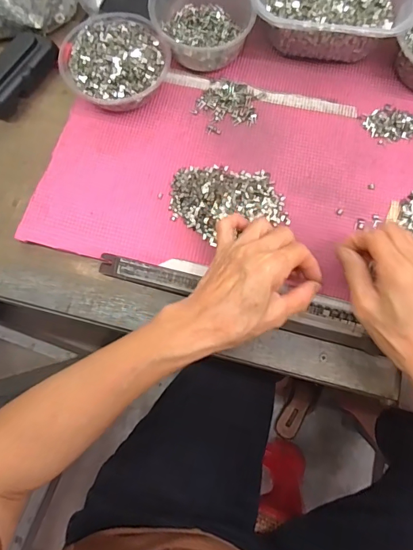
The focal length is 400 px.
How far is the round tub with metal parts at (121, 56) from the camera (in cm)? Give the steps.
Endpoints: (58, 62), (171, 62)
Physical size ~ 12.6 cm
Size in the image = 171 - 58 = 113 px
Distance from the camera = focal length * physical size / size in the image = 400 * 12.6 / 113 = 44.6 cm
